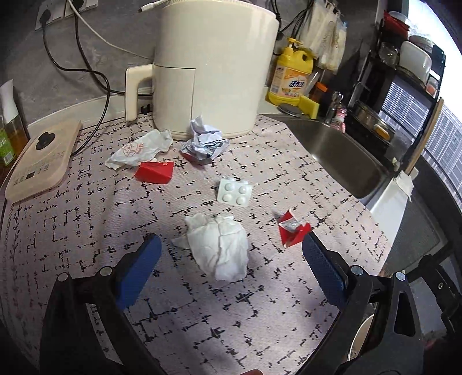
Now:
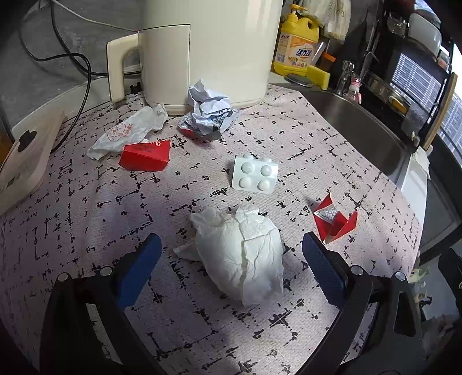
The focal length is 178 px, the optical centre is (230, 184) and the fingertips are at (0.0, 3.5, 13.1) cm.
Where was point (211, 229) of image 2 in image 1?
[198, 227]
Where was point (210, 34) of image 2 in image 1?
[211, 77]
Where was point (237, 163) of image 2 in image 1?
[222, 183]
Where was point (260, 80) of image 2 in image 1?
[249, 115]
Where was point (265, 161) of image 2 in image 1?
[242, 183]
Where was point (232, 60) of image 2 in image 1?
[226, 99]
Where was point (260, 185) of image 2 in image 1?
[238, 200]
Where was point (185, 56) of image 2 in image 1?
[190, 94]
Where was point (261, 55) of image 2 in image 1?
[252, 95]
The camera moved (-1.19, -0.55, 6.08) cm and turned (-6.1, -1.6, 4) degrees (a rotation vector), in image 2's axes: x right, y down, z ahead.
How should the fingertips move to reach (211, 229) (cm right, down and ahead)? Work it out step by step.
In image 1: (198, 227)
Lens distortion: small
Without the rotation = (198, 227) rotated by (6.1, 1.6, -4) degrees = (206, 209)
Parallax in y = 209 - 229 = -20 px
Pixels from centre = 209 - 184 = 25 px
Depth = (focal length * move down - pixels from centre * move ahead) / parallax = (178 * (-0.55) - 25 * 6.08) / (-20) = (-97.9 - 152) / (-20) = -249.9 / (-20) = 12.5 cm
Right of the camera = (x - centre x) * depth / focal length = (211 - 230) * 12.5 / 178 = -1.3 cm
Down from the camera = (y - centre y) * depth / focal length = (229 - 184) * 12.5 / 178 = 3.2 cm
Offset = (right, down, depth) - fingertips = (-1.3, 3.2, 12.5) - (0.0, 3.5, 13.1) = (-1.3, -0.3, -0.6) cm
Would the fingertips close on that exact spot? yes
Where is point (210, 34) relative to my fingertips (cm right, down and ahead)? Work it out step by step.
In image 1: (211, 77)
Lens distortion: too large to triangulate
Depth by eye ~ 14.7 cm
Right of the camera ~ -2.3 cm
Down from the camera ~ -17.2 cm
Offset = (right, down, depth) - fingertips = (-2.3, -17.2, 14.7) - (0.0, 3.5, 13.1) = (-2.3, -20.7, 1.6) cm
Would the fingertips close on that exact spot? no
